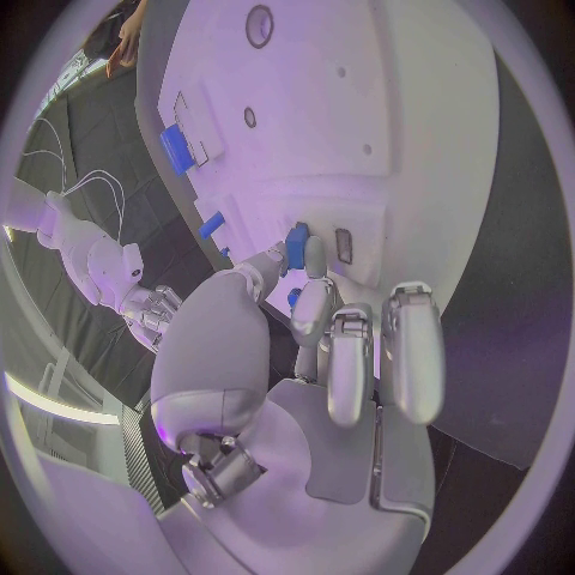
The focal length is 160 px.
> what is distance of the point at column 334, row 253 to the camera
About 4.7 in.
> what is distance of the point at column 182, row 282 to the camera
About 39.9 in.
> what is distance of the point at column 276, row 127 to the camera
About 3.3 in.
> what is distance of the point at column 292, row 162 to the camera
About 3.7 in.
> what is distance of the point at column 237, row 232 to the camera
About 8.4 in.
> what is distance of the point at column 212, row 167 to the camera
About 6.9 in.
